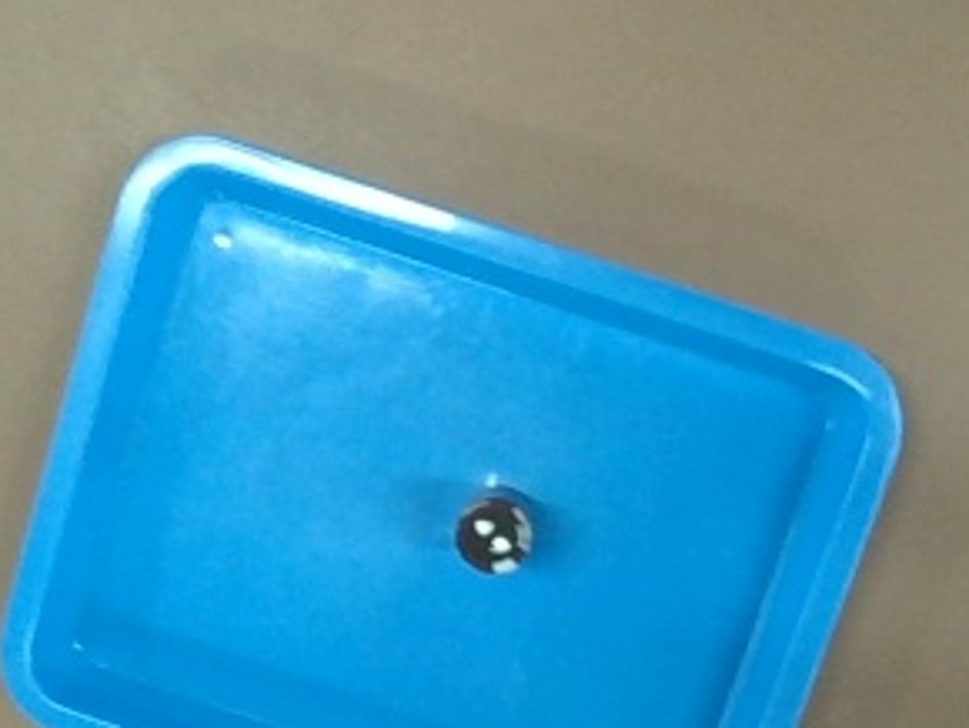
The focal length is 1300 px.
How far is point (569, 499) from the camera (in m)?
0.57
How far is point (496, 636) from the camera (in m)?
0.58
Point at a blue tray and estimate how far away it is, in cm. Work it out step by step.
Position in the image: (449, 529)
Opposite edges: (65, 409), (820, 661)
Span in the image = sqrt((820 - 65)^2 + (661 - 409)^2) = 796 px
Real span: about 33.3 cm
Depth = focal length * real span / span in the image = 1300 * 33.3 / 796 = 54.4 cm
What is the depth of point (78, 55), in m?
0.55
